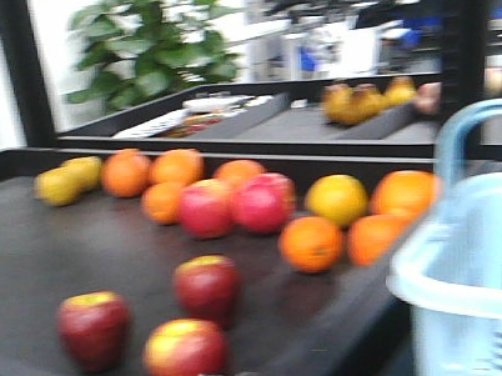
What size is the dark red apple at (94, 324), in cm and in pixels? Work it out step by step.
Physical size: about 8.1 cm
Opposite edges: (94, 292), (94, 371)
Size in pixels = 371 - 292 = 79 px
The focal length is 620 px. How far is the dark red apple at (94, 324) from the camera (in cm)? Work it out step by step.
Distance from the camera = focal length * physical size / size in pixels = 620 * 8.1 / 79 = 63.6 cm
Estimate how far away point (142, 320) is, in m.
0.76
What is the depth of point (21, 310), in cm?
82.9
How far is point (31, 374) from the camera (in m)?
0.54
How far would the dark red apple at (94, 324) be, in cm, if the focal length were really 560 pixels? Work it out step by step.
Distance from the camera = focal length * physical size / size in pixels = 560 * 8.1 / 79 = 57.4 cm
